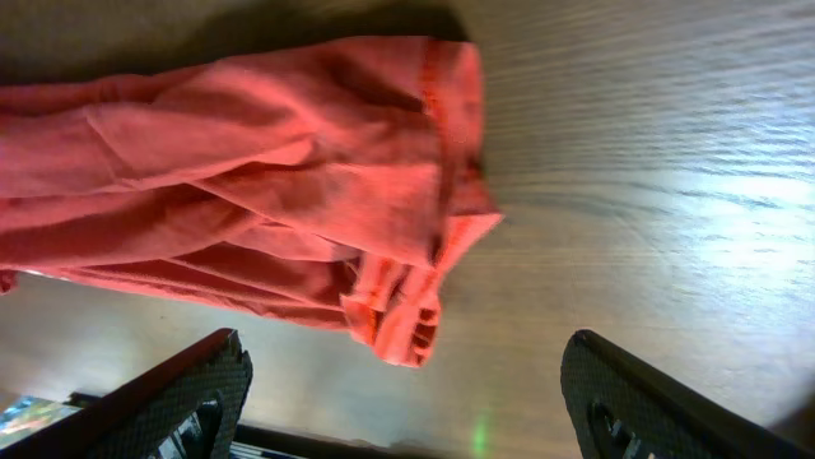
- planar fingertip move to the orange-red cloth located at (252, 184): Left 2.6 in; up 0.6 in.
